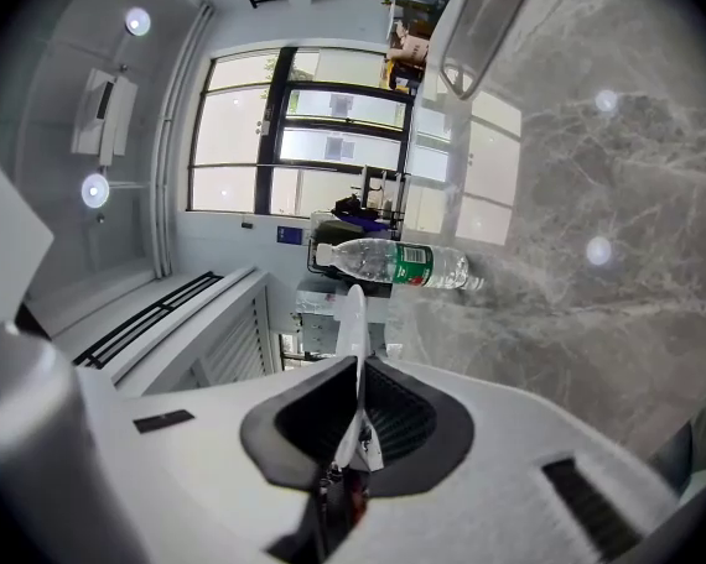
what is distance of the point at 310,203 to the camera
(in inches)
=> 132.3 inches.
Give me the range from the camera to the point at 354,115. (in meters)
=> 2.689 meters.
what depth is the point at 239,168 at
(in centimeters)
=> 303.1 centimeters.
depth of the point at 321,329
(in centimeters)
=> 353.2 centimeters.
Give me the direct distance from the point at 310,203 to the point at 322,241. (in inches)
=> 38.1 inches.
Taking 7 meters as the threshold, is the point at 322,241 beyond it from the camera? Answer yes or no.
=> No.
